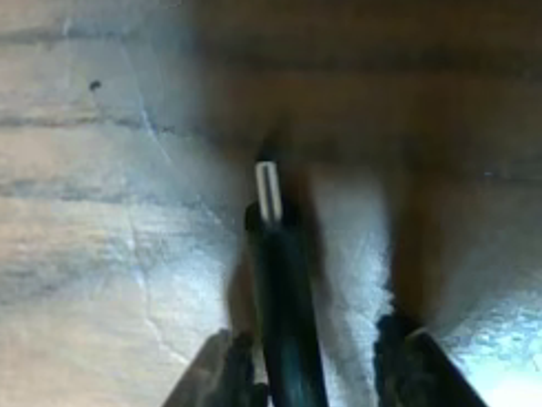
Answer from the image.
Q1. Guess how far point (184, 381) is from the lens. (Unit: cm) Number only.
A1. 8.4

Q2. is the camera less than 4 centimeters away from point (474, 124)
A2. No.

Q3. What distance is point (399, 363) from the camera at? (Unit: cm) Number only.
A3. 8.8

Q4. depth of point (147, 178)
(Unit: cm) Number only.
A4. 8.9

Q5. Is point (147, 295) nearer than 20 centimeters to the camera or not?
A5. Yes.

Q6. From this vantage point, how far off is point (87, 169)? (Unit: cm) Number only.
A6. 9.0

